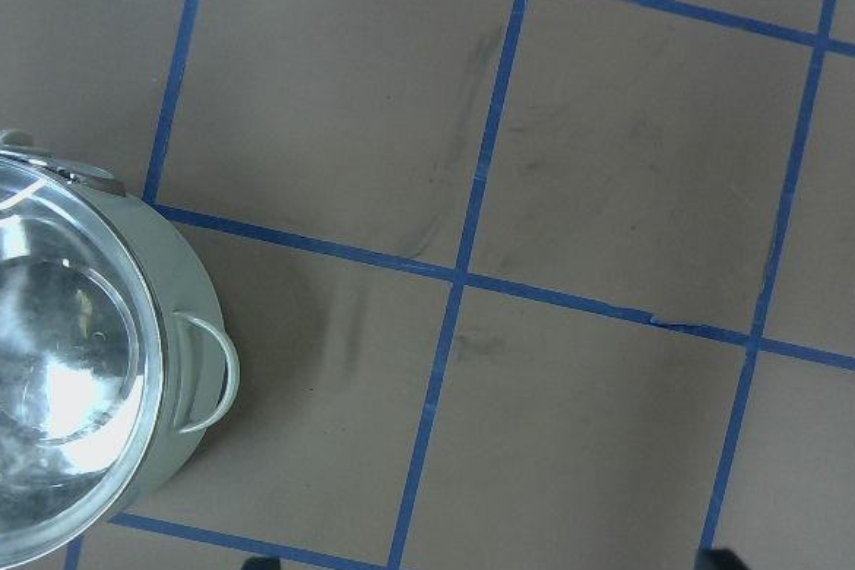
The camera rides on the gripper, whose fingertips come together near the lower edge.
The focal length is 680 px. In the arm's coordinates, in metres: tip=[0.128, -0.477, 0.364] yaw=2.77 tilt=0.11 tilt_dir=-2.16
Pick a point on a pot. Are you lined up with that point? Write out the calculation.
Pot: at (100, 360)
Going straight down, the gripper lands at: (440, 398)
Error right in the image ≈ -0.230 m
Error up in the image ≈ 0.038 m
Image right, in the arm's axes = (cos(yaw), sin(yaw)) = (cos(2.77), sin(2.77)) = (-0.932, 0.363)
Image up, in the arm's axes = (-sin(yaw), cos(yaw)) = (-0.363, -0.932)
Move = error right × image right + error up × image up = -0.230 × (-0.932, 0.363) + 0.038 × (-0.363, -0.932) = (0.201, -0.119) m
Target = tip + move = (0.128, -0.477) + (0.201, -0.119) = (0.329, -0.596) m
Length of the move = √(0.201² + (-0.119)²) = 0.234 m
Lined up (within 0.02 m)? 0.234 ≥ 0.02, so no
